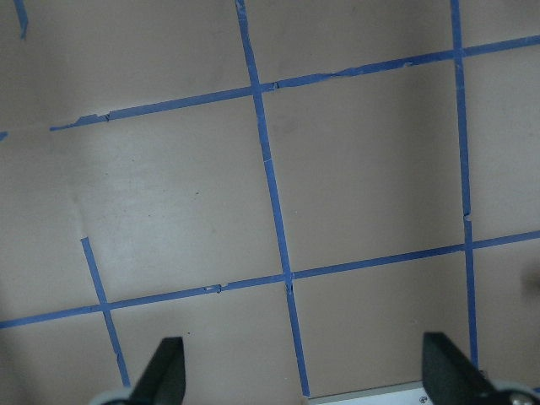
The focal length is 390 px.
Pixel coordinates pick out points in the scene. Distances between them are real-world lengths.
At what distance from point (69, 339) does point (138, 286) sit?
12.8cm

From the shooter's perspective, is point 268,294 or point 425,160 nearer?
point 425,160

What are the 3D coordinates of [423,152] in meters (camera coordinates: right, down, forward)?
(0.187, -0.062, 0.482)

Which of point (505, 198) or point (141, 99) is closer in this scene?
point (141, 99)

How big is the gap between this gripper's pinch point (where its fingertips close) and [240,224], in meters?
0.346

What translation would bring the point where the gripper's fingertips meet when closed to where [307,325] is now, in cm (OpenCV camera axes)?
(3.7, 11.0, 37.7)

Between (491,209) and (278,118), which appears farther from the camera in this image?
(491,209)

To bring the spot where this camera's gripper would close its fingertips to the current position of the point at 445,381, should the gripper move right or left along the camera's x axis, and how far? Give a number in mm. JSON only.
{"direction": "right", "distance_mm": 44}

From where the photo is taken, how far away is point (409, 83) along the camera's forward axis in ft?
1.519

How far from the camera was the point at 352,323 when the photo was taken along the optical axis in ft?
1.763

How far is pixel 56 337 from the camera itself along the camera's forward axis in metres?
0.535

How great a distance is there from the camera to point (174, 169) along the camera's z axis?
48.3 centimetres

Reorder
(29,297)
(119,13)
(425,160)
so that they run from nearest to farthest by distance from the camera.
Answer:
(119,13) < (425,160) < (29,297)

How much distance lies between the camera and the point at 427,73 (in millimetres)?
460

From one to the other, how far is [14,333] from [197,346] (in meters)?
0.250

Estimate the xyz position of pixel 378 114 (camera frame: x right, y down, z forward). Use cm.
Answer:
(12.8, -10.6, 47.1)

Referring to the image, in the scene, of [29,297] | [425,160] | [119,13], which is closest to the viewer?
[119,13]

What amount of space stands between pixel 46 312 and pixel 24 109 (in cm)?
26.6

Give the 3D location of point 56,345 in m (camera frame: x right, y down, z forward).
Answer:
(-0.295, 0.197, 0.537)

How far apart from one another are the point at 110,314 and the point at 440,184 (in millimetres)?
462

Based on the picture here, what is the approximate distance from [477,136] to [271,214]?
10.63 inches

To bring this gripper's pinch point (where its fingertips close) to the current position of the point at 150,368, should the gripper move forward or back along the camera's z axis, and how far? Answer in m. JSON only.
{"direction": "back", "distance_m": 0.038}

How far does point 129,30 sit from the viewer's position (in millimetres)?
444

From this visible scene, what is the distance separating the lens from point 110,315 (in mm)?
527

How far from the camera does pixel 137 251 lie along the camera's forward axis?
1.662 feet

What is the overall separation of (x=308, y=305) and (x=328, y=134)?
229mm

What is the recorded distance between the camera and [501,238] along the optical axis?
1.677 feet
